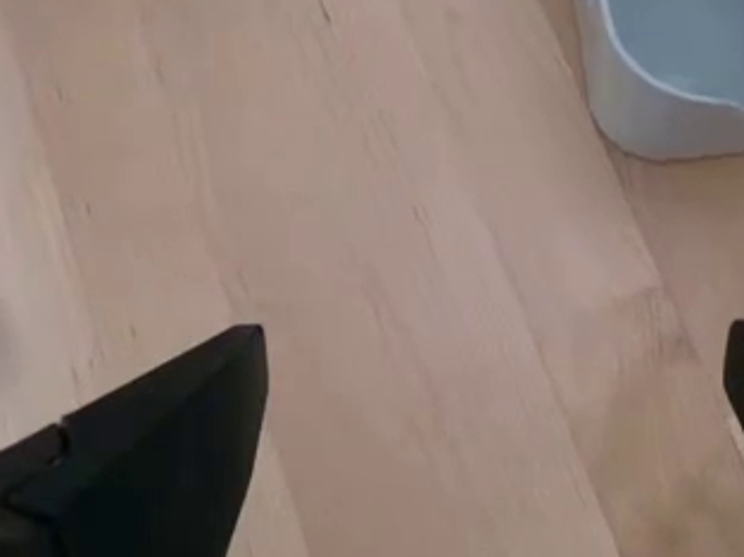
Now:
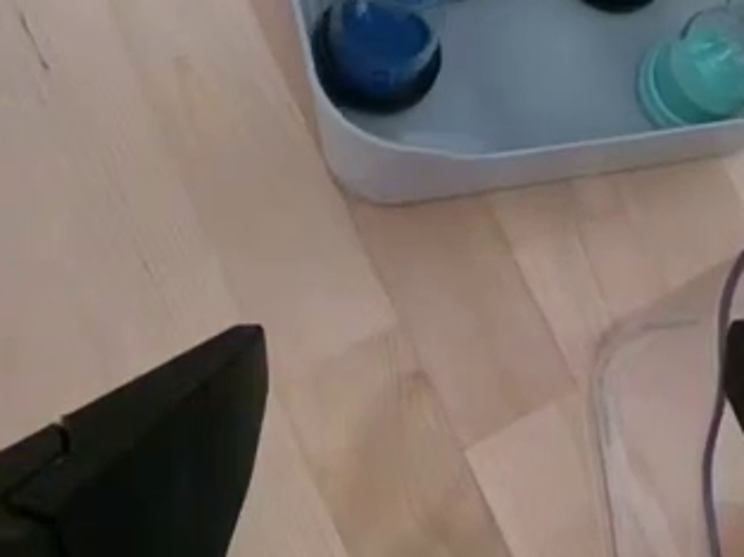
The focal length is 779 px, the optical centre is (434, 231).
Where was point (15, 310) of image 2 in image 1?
[299, 247]
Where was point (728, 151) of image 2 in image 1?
out of view
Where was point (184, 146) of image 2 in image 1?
[453, 97]
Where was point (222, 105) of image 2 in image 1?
[491, 57]
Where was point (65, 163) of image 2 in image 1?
[345, 111]
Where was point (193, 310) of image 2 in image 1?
[458, 257]
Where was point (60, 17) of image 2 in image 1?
out of view
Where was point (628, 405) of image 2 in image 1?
out of view
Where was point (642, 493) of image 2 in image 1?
out of view
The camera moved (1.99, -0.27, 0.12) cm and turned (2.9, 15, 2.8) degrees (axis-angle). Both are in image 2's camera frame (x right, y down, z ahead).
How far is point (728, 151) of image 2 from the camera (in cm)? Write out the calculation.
In image 1: out of view, so can't triangulate
Depth by eye ≈ 29.7 cm
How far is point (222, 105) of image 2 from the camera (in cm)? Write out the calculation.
In image 1: (491, 57)
Lens distortion: small
Corrected for the turn = (491, 57) rotated by (-2.9, -15, -2.8) degrees = (278, 98)
Shift in x = 278 - 222 = 56 px
Pixels from centre = 278 - 434 = -156 px
Depth = (focal length × move right - pixels from centre × move ahead) / shift = (779 × 1.99 - (-156) × 0.12) / 56 = (1550.21 - (-18.72)) / 56 = 1568.93 / 56 = 28.0 cm
